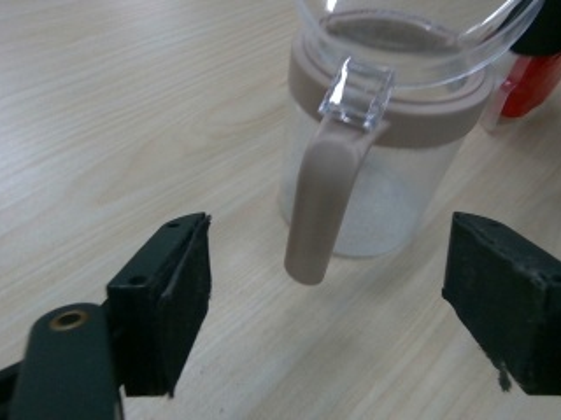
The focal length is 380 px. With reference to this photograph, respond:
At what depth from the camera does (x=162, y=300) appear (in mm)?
70

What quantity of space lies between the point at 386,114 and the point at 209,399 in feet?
0.41

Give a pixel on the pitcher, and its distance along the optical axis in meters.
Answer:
(391, 116), 0.124 meters

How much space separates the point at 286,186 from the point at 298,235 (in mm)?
54

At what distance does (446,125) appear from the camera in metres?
0.13

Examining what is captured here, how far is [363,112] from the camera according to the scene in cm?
12.0

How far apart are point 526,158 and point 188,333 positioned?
0.26 meters

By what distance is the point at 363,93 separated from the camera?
121mm

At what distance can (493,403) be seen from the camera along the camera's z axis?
152 millimetres

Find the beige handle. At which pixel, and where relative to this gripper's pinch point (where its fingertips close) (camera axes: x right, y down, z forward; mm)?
(323, 205), offset (0, -9, 14)

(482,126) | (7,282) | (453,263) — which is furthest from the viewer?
(482,126)

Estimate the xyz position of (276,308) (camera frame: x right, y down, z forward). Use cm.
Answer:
(-0.2, 4.5, 17.5)

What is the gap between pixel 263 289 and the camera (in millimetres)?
180

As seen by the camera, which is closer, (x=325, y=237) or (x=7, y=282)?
(x=325, y=237)

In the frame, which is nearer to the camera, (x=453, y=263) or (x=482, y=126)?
(x=453, y=263)

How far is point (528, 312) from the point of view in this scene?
0.223ft

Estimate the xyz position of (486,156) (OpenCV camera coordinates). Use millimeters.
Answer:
(141, -36, 252)

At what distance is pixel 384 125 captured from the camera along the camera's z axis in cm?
12.5

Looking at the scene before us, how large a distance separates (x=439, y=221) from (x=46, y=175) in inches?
8.79
